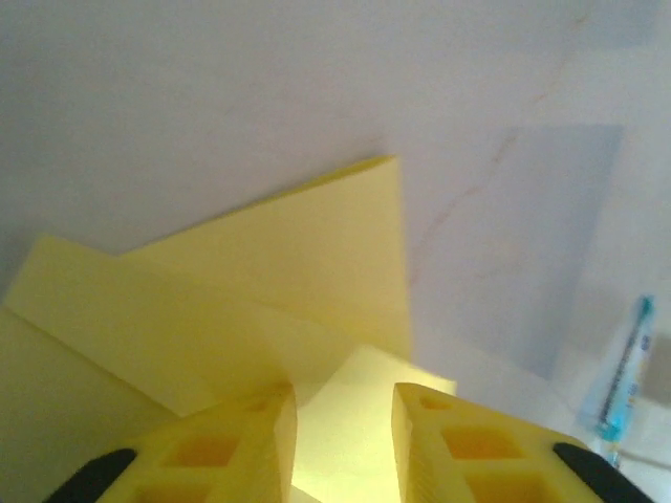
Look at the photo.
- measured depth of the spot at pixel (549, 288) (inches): 8.4
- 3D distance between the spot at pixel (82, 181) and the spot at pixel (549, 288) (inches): 8.4
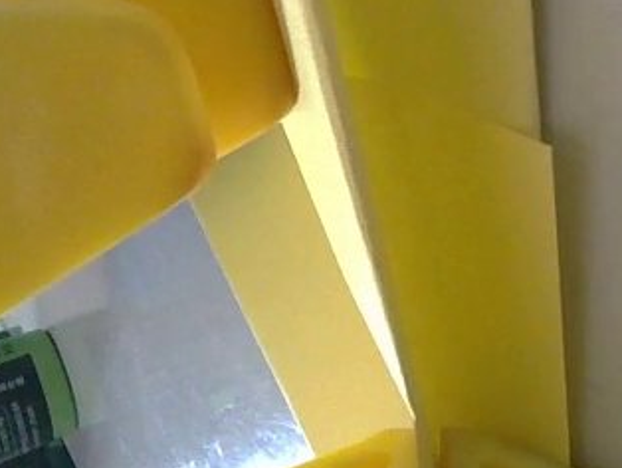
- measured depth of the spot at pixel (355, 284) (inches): 4.2
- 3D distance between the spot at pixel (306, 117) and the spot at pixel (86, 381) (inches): 9.9
